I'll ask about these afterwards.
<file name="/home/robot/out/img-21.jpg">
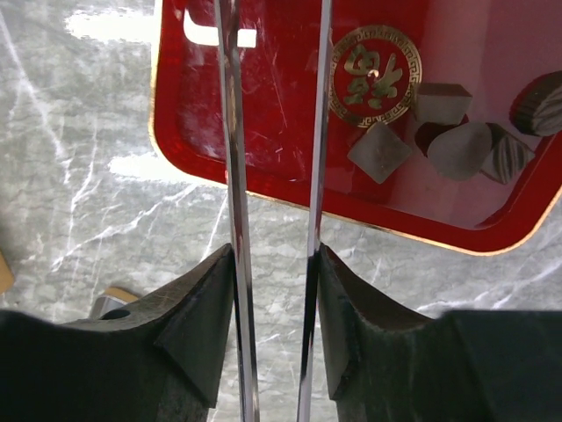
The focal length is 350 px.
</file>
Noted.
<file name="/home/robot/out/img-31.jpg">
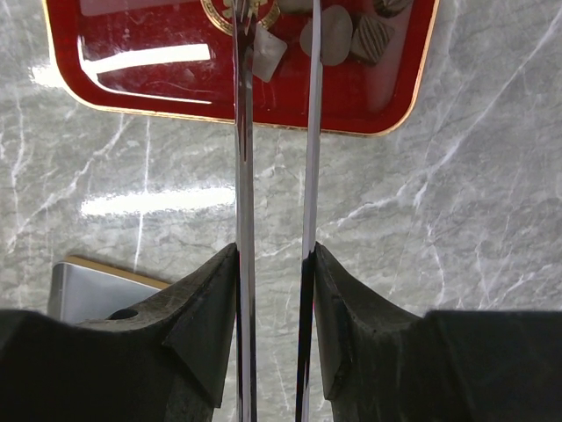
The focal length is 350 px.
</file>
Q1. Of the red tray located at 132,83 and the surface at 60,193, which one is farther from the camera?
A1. the surface at 60,193

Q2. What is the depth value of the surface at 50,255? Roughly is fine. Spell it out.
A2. twelve inches

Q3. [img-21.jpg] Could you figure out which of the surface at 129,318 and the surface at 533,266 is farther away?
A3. the surface at 533,266

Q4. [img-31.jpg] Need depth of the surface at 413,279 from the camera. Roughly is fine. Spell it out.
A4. twelve inches

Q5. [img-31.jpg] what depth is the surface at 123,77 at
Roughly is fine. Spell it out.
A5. ten inches

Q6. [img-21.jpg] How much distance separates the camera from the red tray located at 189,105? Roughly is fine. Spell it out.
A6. eight inches

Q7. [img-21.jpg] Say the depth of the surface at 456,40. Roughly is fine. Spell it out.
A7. seven inches

